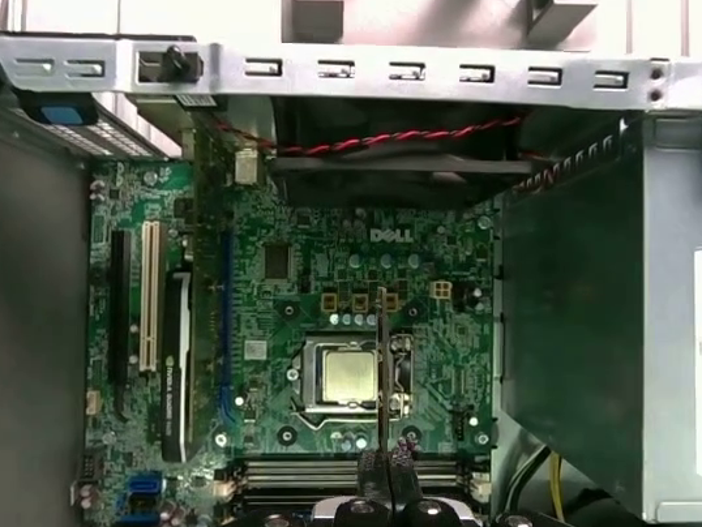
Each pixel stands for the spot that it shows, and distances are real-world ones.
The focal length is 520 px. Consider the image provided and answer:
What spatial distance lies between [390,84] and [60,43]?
0.101 meters

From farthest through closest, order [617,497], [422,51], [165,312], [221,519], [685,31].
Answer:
[685,31] → [221,519] → [165,312] → [617,497] → [422,51]

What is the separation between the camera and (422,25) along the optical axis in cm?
33.1

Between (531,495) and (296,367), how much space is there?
0.171 meters

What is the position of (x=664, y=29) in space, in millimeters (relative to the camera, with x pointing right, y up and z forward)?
(209, 156, 342)

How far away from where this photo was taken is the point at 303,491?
0.307 metres

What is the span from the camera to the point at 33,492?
0.257 meters

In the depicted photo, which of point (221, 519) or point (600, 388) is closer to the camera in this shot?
point (600, 388)

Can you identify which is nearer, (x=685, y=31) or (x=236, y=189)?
(x=236, y=189)

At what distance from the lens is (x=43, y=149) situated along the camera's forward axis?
264 millimetres

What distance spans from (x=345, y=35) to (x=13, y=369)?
0.866 ft

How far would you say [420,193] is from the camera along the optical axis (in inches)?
9.54

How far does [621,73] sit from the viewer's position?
0.538ft

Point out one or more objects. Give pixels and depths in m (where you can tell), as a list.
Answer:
- power supply [628, 341]: 0.186 m
- CPU socket [346, 377]: 0.307 m
- ram [381, 367]

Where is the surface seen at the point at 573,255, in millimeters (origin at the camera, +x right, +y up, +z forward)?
(100, 4, 231)

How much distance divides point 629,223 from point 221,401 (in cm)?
22.5

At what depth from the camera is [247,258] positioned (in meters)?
0.312

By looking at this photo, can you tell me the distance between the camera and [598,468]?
20.4 cm
